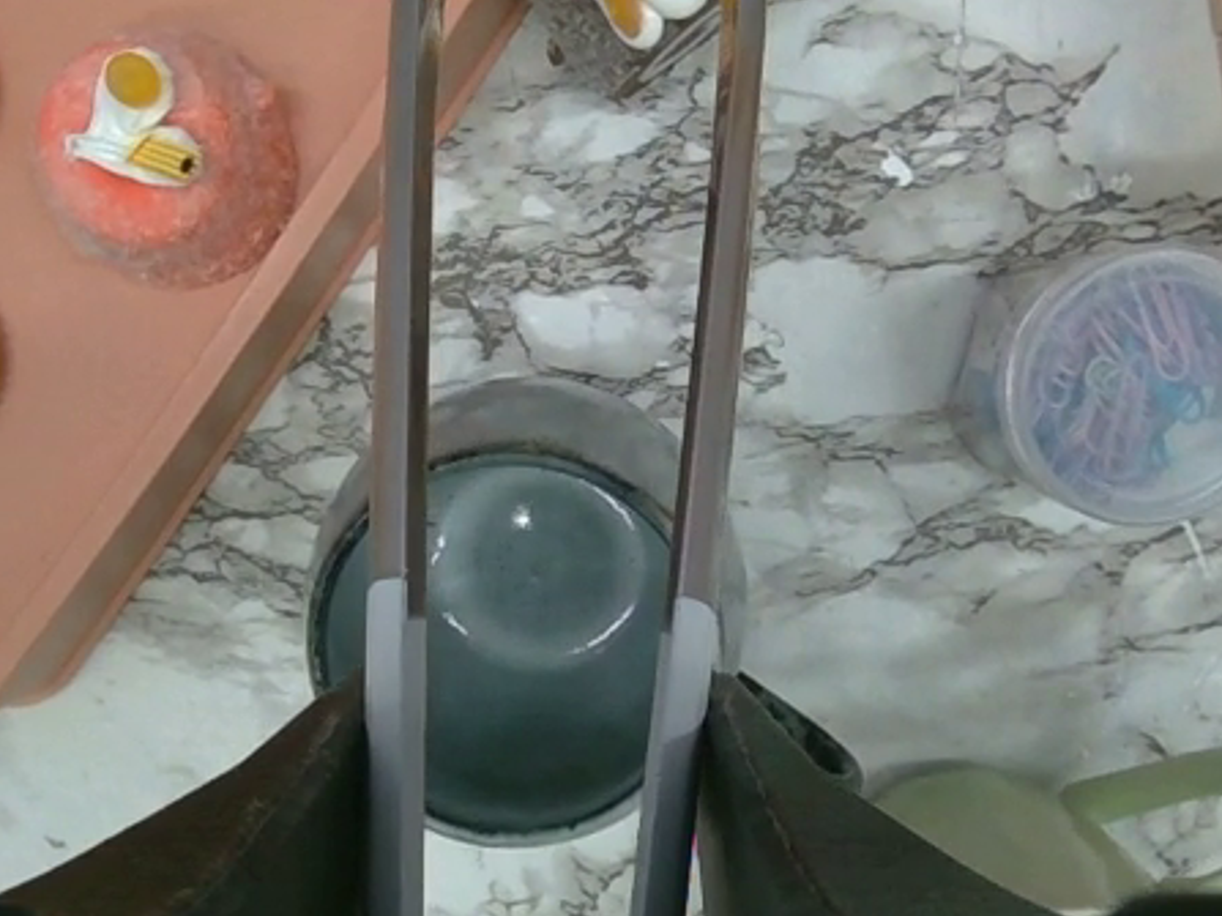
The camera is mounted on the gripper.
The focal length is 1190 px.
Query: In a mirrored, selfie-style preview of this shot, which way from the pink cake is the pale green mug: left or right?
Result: Left.
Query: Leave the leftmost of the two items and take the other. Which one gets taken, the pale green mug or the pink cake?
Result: The pale green mug.
